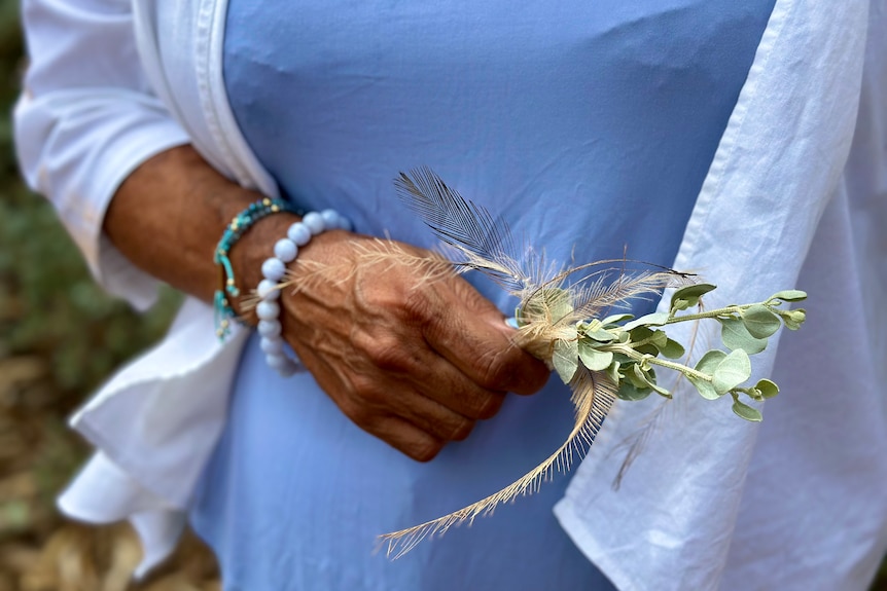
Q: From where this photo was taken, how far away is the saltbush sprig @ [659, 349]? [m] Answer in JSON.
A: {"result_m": 0.491}
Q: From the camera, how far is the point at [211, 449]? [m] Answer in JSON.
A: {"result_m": 0.732}
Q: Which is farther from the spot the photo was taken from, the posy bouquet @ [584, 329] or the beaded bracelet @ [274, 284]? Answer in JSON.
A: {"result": "beaded bracelet"}
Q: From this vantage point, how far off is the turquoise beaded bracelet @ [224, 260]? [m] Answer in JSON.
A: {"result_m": 0.626}
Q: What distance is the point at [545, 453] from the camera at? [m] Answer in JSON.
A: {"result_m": 0.592}
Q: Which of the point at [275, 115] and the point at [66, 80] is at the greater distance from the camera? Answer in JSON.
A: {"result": "point at [66, 80]"}
